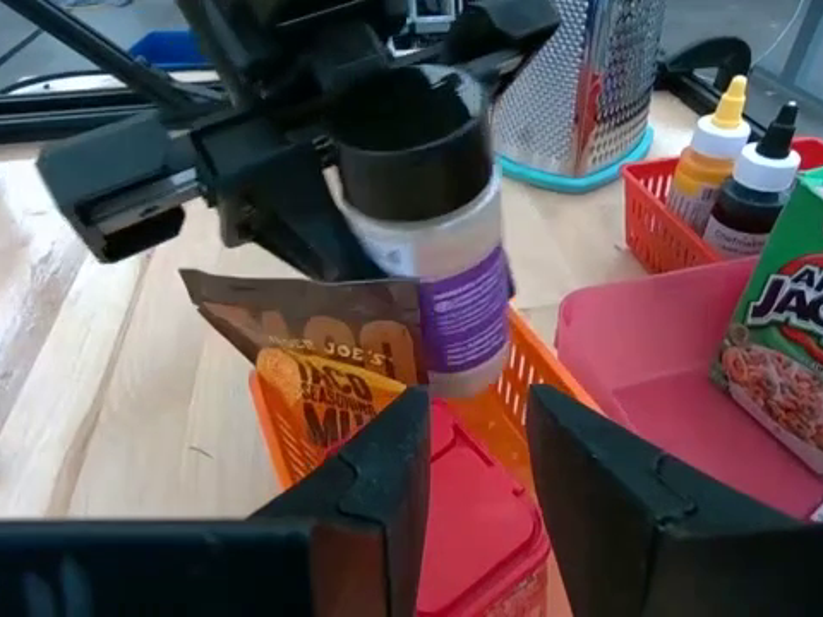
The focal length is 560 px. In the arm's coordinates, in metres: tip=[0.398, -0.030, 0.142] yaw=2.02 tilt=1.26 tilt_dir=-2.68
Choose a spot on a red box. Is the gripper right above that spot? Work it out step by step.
Red box: pixel (472, 499)
Where the gripper would land: (471, 556)
Offset right in the image ~ 0.001 m
Offset up in the image ~ 0.016 m
Image right, in the arm's axes = (cos(yaw), sin(yaw)) = (cos(2.02), sin(2.02)) = (-0.434, 0.901)
Image up, in the arm's axes = (-sin(yaw), cos(yaw)) = (-0.901, -0.434)
Move = offset right * image right + offset up * image up = 0.001 * (-0.434, 0.901) + 0.016 * (-0.901, -0.434) = (-0.015, -0.006) m
Goal = tip + move = (0.398, -0.030) + (-0.015, -0.006) = (0.383, -0.036) m
Distance to move = sqrt((-0.015)**2 + (-0.006)**2) = 0.016 m
Lined up (within 0.02 m)? 0.016 < 0.02, so yes
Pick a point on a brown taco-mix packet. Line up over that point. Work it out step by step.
Brown taco-mix packet: pixel (326, 367)
Where the gripper would land: (471, 556)
Offset right in the image ~ -0.045 m
Offset up in the image ~ 0.059 m
Image right, in the arm's axes = (cos(yaw), sin(yaw)) = (cos(2.02), sin(2.02)) = (-0.434, 0.901)
Image up, in the arm's axes = (-sin(yaw), cos(yaw)) = (-0.901, -0.434)
Move = offset right * image right + offset up * image up = -0.045 * (-0.434, 0.901) + 0.059 * (-0.901, -0.434) = (-0.034, -0.066) m
Goal = tip + move = (0.398, -0.030) + (-0.034, -0.066) = (0.364, -0.096) m
Distance to move = sqrt((-0.034)**2 + (-0.066)**2) = 0.074 m
Lined up before moving (within 0.02 m)? 0.074 >= 0.02, so no
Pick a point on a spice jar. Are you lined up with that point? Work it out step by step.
Spice jar: pixel (424, 242)
Where the gripper would land: (471, 556)
Offset right in the image ~ -0.011 m
Offset up in the image ~ 0.062 m
Image right, in the arm's axes = (cos(yaw), sin(yaw)) = (cos(2.02), sin(2.02)) = (-0.434, 0.901)
Image up, in the arm's axes = (-sin(yaw), cos(yaw)) = (-0.901, -0.434)
Move = offset right * image right + offset up * image up = -0.011 * (-0.434, 0.901) + 0.062 * (-0.901, -0.434) = (-0.051, -0.037) m
Goal = tip + move = (0.398, -0.030) + (-0.051, -0.037) = (0.347, -0.067) m
Distance to move = sqrt((-0.051)**2 + (-0.037)**2) = 0.063 m
Lined up (within 0.02 m)? 0.063 >= 0.02, so no
